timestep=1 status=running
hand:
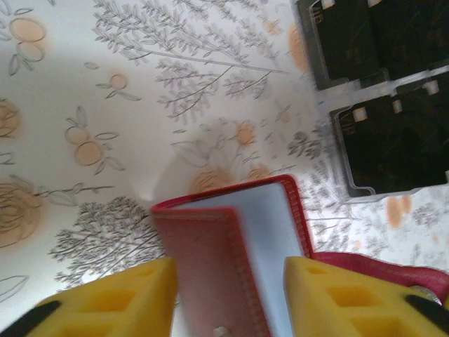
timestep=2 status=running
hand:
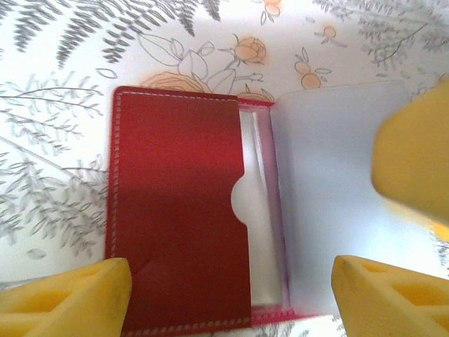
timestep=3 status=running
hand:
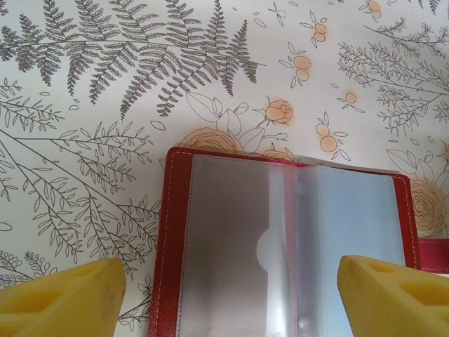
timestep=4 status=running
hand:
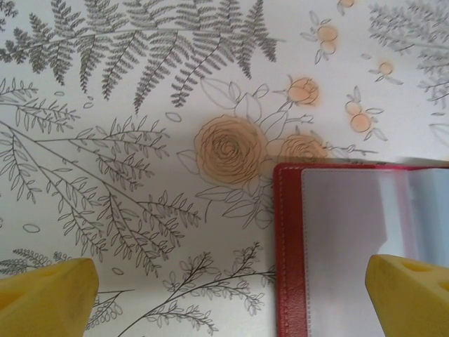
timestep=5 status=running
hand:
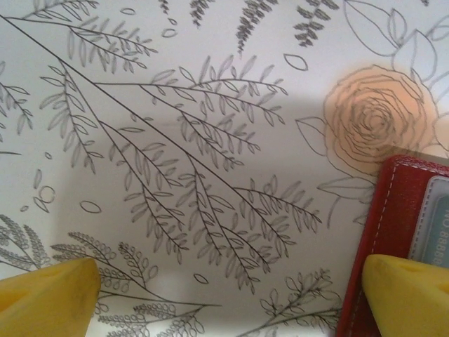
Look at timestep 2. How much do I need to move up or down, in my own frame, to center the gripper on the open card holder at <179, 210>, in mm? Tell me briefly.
6 millimeters up in the tool frame.
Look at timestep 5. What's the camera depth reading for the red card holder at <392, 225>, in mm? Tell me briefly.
95 millimeters, roughly.
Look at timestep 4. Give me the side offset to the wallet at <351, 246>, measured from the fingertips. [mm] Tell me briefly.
About 65 millimeters right, I think.
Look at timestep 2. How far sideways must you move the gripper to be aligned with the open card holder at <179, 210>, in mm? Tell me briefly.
Just about 22 millimeters left.
